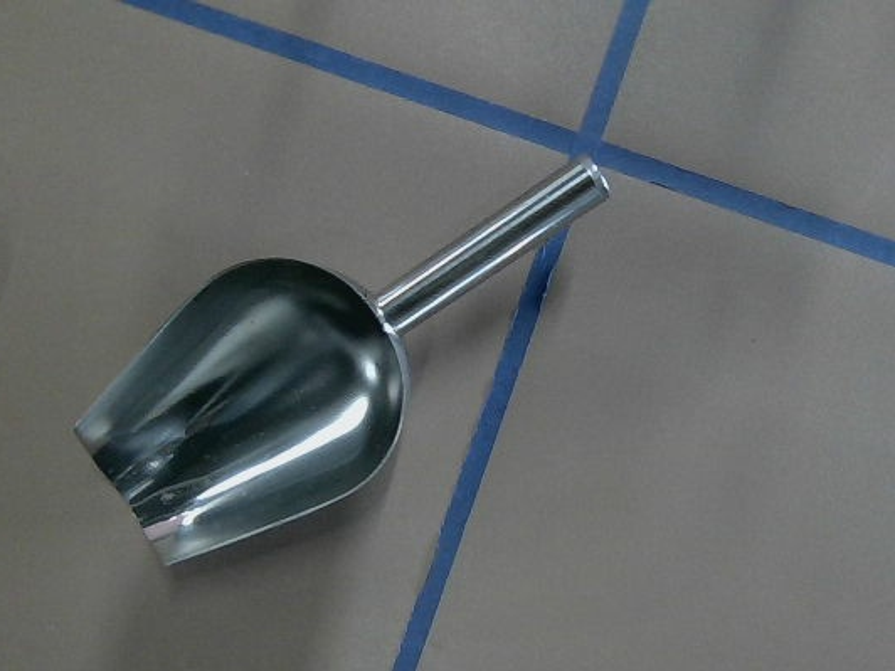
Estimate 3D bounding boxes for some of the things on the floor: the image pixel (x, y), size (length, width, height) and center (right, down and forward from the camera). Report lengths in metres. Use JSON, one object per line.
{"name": "metal scoop", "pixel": [278, 390], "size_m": [0.223, 0.094, 0.054], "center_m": [-0.041, 0.006, 0.309]}

